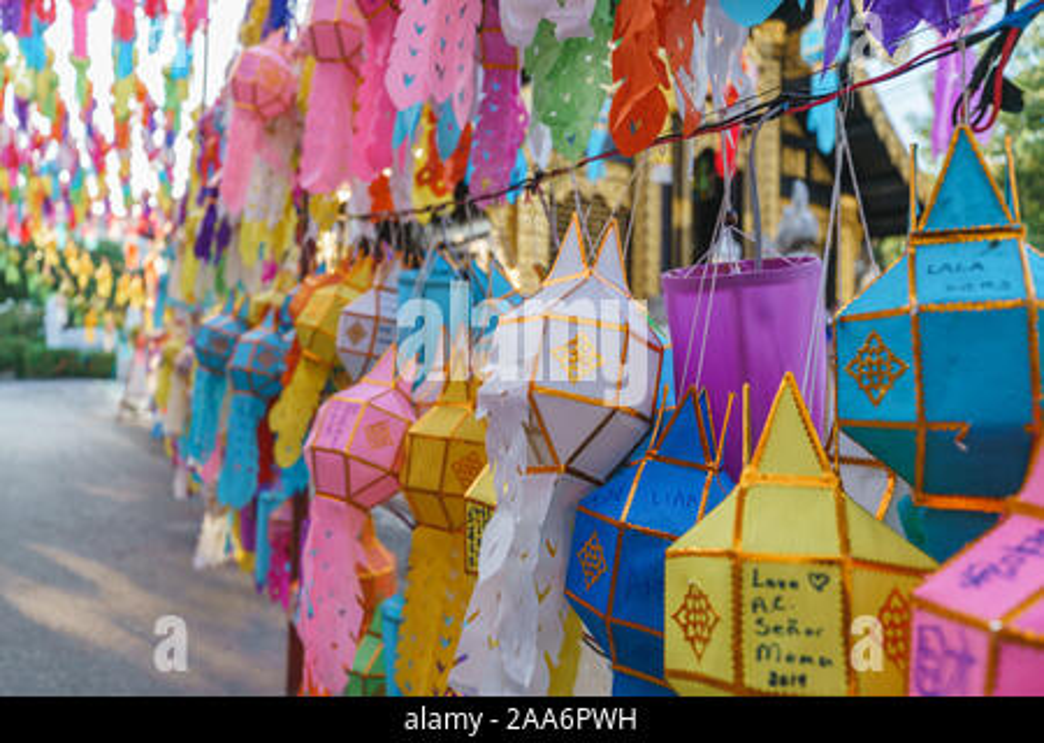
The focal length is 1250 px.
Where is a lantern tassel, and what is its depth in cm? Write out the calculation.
Position in the image: (205, 412)
Opposite edges: (198, 460), (209, 372)
Size in pixels = √((209 − 198)² + (460 − 372)²) = 89 px
Actual size ≈ 24.4 cm
Depth = focal length × actual size / size in pixels = 1250 × 24.4 / 89 = 342.7 cm
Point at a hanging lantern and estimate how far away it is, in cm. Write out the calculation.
Position in the image: (551, 458)
Opposite edges: (499, 690), (611, 226)
Size in pixels = √((611 − 499)² + (690 − 226)²) = 477 px
Actual size ≈ 57.2 cm
Depth = focal length × actual size / size in pixels = 1250 × 57.2 / 477 = 149.9 cm
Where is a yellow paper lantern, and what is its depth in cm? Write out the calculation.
Position in the image: (789, 581)
Opposite edges: (776, 693), (792, 374)
Size in pixels = √((792 − 776)² + (693 − 374)²) = 319 px
Actual size ≈ 29.8 cm
Depth = focal length × actual size / size in pixels = 1250 × 29.8 / 319 = 116.8 cm
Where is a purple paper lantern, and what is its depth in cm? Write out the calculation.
Position in the image: (748, 335)
Opposite edges: (734, 263), (738, 477)
Size in pixels = √((738 − 734)² + (477 − 263)²) = 214 px
Actual size ≈ 24.6 cm
Depth = focal length × actual size / size in pixels = 1250 × 24.6 / 214 = 143.7 cm
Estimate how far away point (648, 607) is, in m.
1.36
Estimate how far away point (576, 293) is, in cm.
151.5
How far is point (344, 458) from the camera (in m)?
1.99
